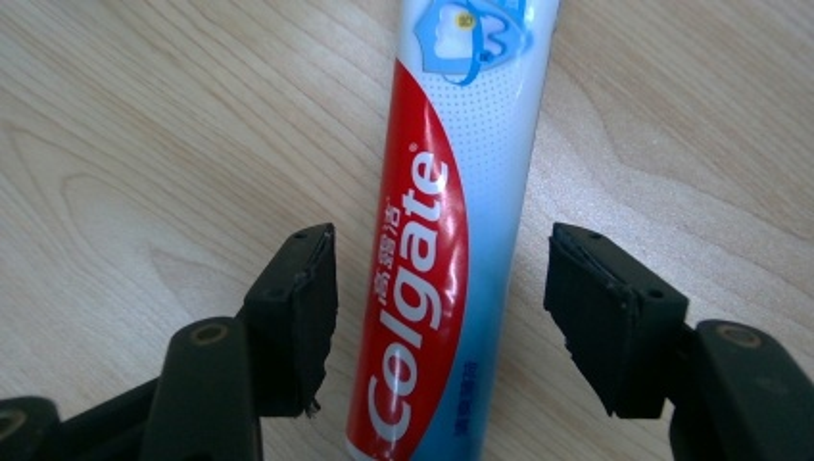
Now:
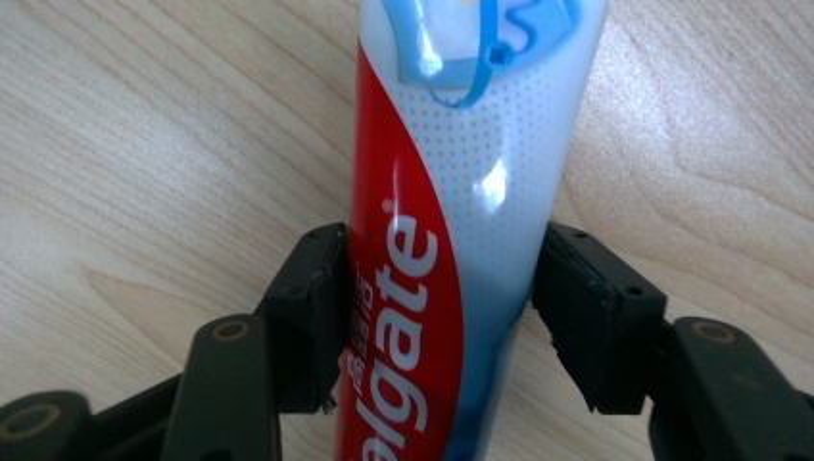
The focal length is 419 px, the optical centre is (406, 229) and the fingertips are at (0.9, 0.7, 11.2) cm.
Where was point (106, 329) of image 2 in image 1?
[152, 305]
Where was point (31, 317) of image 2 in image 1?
[90, 295]
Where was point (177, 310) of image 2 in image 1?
[221, 286]
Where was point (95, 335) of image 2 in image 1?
[140, 311]
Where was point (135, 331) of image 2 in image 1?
[177, 306]
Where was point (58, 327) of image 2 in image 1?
[110, 304]
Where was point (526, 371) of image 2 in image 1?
[525, 345]
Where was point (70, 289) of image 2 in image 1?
[133, 266]
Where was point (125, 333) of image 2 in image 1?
[168, 308]
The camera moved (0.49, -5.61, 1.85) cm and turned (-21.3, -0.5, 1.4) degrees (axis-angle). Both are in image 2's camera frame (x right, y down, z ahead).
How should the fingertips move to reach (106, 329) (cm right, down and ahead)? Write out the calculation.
Match in image 1: (152, 305)
Lens distortion: small
Without the rotation = (152, 305) rotated by (21.3, 0.5, -1.4) degrees = (157, 154)
Disparity in y = 154 - 329 = -175 px
Pixels from centre = 154 - 229 = -75 px
Depth = (focal length * move down - pixels from centre * move ahead) / disparity = (419 * (-5.61) - (-75) * 1.85) / (-175) = (-2350.59 - (-138.75)) / (-175) = -2211.84 / (-175) = 12.6 cm
Right of the camera = (x - centre x) * depth / focal length = (106 - 406) * 12.6 / 419 = -9.0 cm
Down from the camera = (y - centre y) * depth / focal length = (329 - 229) * 12.6 / 419 = 3.0 cm
From the fingertips = (right, down, depth) - fingertips = (-9.0, 3.0, 12.6) - (0.9, 0.7, 11.2) = (-9.9, 2.3, 1.4) cm
Is that point where the fingertips would close? no
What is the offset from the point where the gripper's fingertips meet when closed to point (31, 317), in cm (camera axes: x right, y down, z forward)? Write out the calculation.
Match in image 1: (90, 295)
Lens distortion: small
Without the rotation = (90, 295) rotated by (21.3, 0.5, -1.4) degrees = (93, 145)
Disparity in y = 145 - 317 = -172 px
Pixels from centre = 145 - 229 = -84 px
Depth = (focal length * move down - pixels from centre * move ahead) / disparity = (419 * (-5.61) - (-84) * 1.85) / (-172) = (-2350.59 - (-155.4)) / (-172) = -2195.19 / (-172) = 12.8 cm
Right of the camera = (x - centre x) * depth / focal length = (31 - 406) * 12.8 / 419 = -11.5 cm
Down from the camera = (y - centre y) * depth / focal length = (317 - 229) * 12.8 / 419 = 2.7 cm
From the fingertips = (right, down, depth) - fingertips = (-11.5, 2.7, 12.8) - (0.9, 0.7, 11.2) = (-12.4, 2.0, 1.6) cm
Is that point where the fingertips would close? no
